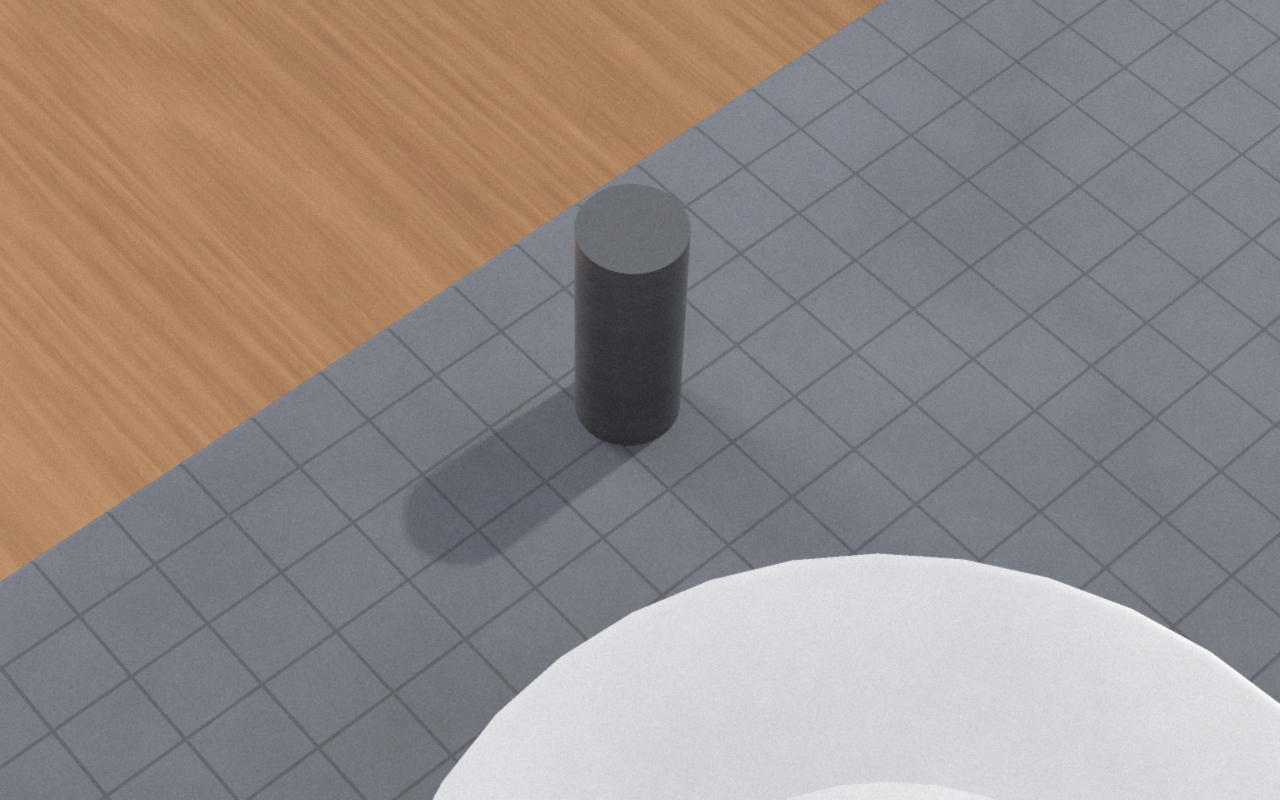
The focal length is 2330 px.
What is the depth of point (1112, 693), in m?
0.478
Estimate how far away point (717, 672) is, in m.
0.479
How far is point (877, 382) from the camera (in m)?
0.541
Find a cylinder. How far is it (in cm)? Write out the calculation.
Location: (630, 312)
Edge pixels: (574, 315), (685, 315)
Span in the image = 685 - 574 = 111 px
Real span ≈ 2.4 cm
Distance from the camera = focal length · real span / span in the image = 2330 · 2.4 / 111 = 50.4 cm
